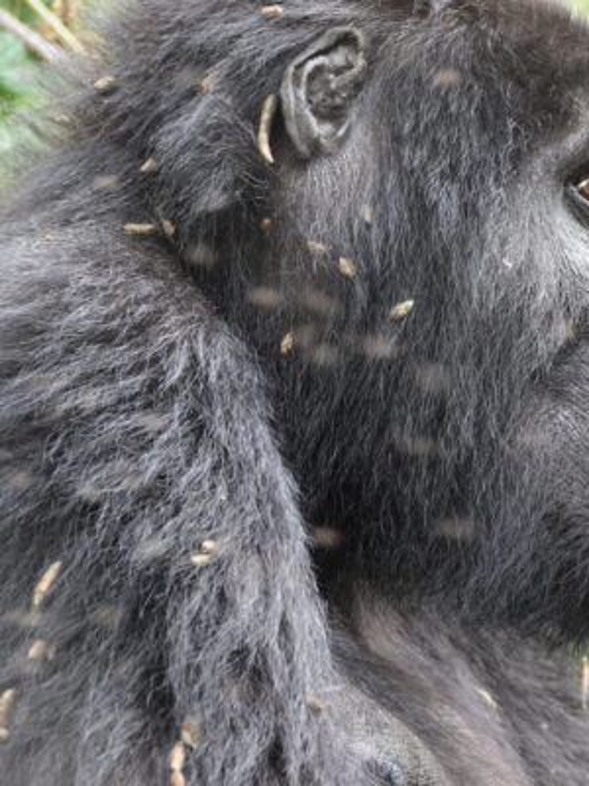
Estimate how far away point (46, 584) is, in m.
3.197
